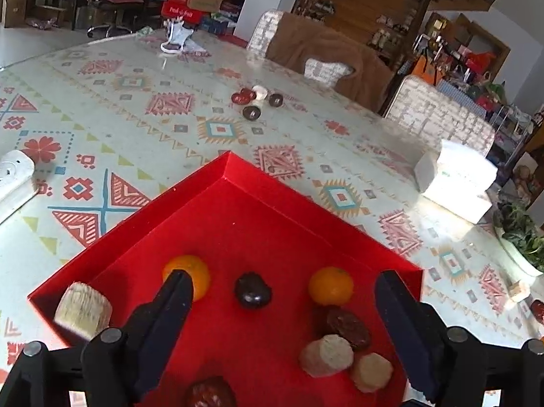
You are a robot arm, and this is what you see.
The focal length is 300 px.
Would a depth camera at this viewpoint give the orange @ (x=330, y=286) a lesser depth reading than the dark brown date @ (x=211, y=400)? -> no
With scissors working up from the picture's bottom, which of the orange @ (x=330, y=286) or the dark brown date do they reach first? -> the dark brown date
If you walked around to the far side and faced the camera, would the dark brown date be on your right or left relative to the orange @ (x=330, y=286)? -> right
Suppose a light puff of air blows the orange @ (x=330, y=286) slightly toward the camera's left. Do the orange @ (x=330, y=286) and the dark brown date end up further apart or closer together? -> closer together
